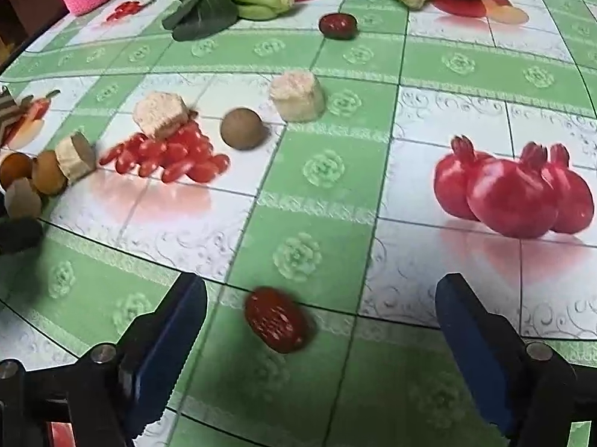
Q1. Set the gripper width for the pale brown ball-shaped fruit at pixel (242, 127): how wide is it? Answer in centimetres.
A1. About 2.3 centimetres across.

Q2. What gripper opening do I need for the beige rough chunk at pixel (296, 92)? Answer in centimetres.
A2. 2.7 centimetres or so.

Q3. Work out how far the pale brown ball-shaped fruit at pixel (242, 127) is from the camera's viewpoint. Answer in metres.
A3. About 0.186 metres from the camera.

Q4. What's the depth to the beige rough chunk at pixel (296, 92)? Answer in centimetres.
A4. Close to 19.5 centimetres.

